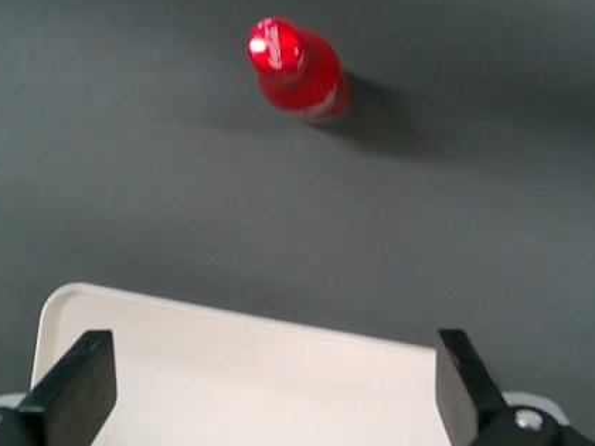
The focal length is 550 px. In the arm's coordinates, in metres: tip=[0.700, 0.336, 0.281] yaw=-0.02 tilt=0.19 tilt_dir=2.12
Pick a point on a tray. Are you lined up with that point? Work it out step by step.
Tray: pixel (255, 407)
Going straight down, the gripper lands at: (333, 229)
Error right in the image ≈ -0.067 m
Error up in the image ≈ -0.146 m
Image right, in the arm's axes = (cos(yaw), sin(yaw)) = (cos(-0.02), sin(-0.02)) = (1.000, -0.020)
Image up, in the arm's axes = (-sin(yaw), cos(yaw)) = (0.020, 1.000)
Move = error right · image right + error up · image up = -0.067 · (1.000, -0.020) + (-0.146) · (0.020, 1.000) = (-0.070, -0.145) m
New position = tip + move = (0.700, 0.336) + (-0.070, -0.145) = (0.630, 0.191) m
Length of the move = √((-0.070)² + (-0.145)²) = 0.161 m
Lined up (within 0.02 m)? 0.161 ≥ 0.02, so no
